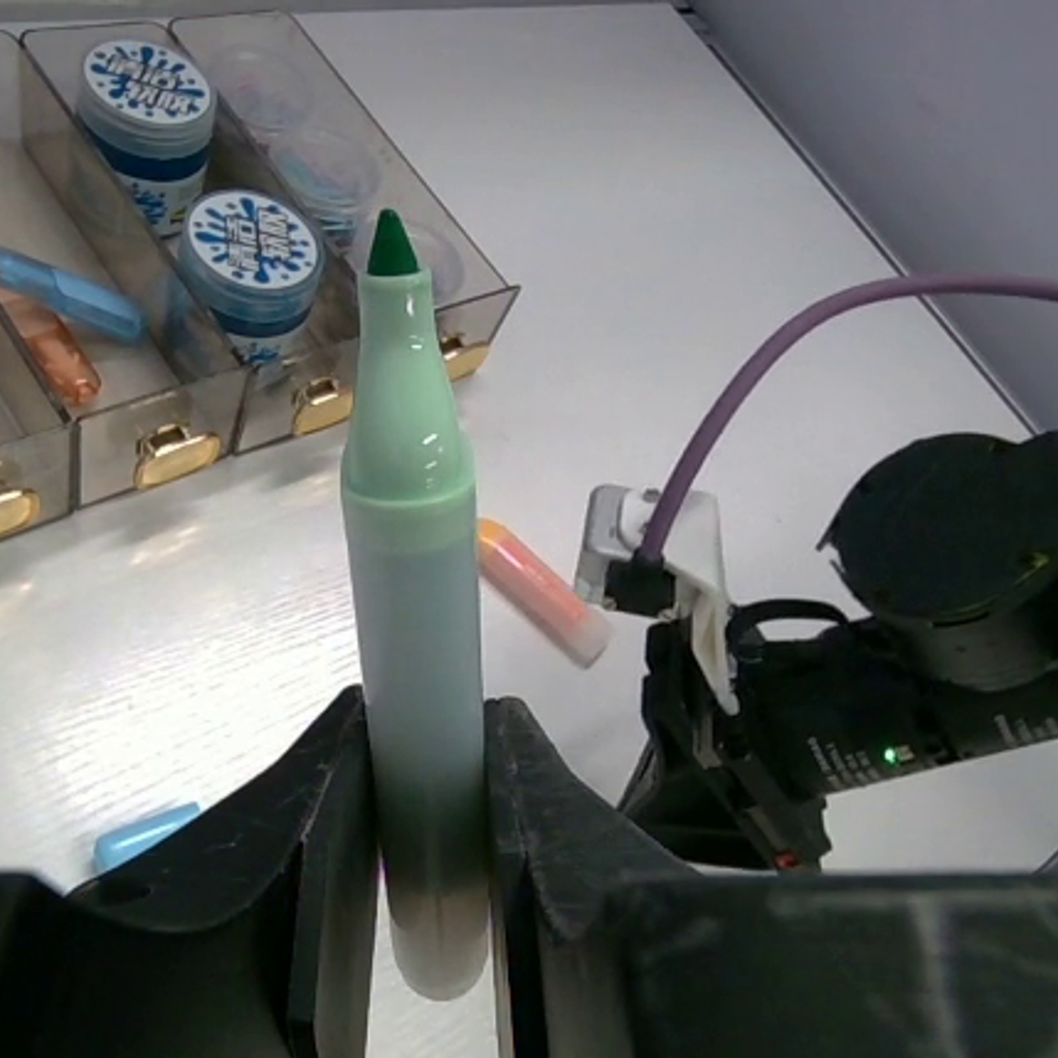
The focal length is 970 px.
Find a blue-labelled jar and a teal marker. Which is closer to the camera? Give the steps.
Blue-labelled jar: pixel (146, 99), depth: about 45.3 cm
Teal marker: pixel (408, 474), depth: about 9.6 cm
Compare the depths: 9.6 < 45.3
Answer: teal marker
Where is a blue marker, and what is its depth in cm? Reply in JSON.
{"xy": [85, 302], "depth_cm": 43.8}
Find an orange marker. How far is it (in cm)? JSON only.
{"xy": [85, 388], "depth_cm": 44.0}
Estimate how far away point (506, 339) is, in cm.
56.6
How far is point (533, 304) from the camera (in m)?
0.589
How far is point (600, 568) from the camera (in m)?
0.318
